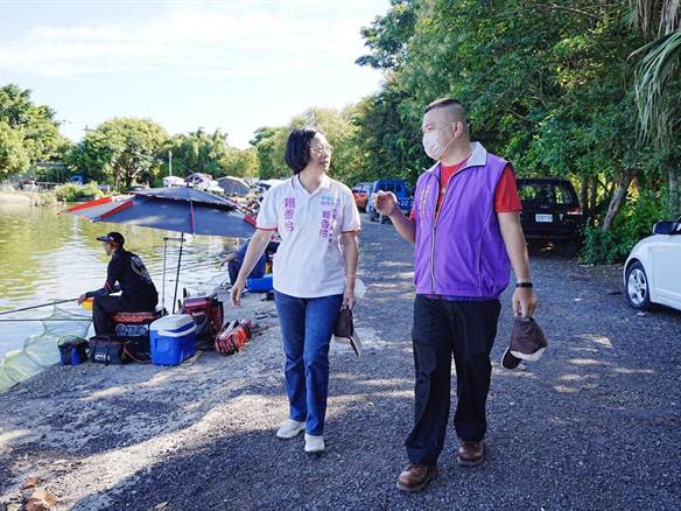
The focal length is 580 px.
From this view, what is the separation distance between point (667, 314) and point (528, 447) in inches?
206

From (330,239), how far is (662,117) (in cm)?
626

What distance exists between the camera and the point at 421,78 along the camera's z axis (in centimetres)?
1859

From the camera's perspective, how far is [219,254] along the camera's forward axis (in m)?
19.6

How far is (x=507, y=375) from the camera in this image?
504 centimetres

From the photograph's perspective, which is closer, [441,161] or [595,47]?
[441,161]

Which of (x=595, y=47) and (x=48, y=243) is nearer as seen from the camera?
(x=595, y=47)

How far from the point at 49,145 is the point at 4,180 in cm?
1268

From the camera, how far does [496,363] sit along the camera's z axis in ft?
18.0

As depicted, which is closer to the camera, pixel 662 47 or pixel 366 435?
pixel 366 435

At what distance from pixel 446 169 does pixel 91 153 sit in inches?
2878

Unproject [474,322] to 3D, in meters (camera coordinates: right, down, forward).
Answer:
(0.66, 0.33, 2.87)

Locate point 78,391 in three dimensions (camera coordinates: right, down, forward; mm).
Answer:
(-2664, 1383, 5793)

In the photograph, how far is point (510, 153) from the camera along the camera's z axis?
16.4 meters

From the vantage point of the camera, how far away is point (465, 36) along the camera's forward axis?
43.2ft

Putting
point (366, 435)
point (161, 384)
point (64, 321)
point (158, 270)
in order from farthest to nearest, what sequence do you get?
point (158, 270) → point (64, 321) → point (161, 384) → point (366, 435)

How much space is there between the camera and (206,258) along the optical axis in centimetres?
1869

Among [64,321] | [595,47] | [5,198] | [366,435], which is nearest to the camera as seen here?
[366,435]

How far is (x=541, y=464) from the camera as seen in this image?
3316mm

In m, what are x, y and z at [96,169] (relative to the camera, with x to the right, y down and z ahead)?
(-29.48, -10.34, 68.73)

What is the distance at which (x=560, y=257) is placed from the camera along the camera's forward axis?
547 inches

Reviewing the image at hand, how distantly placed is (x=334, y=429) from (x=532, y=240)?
11.4 metres

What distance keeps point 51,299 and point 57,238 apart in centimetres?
1283
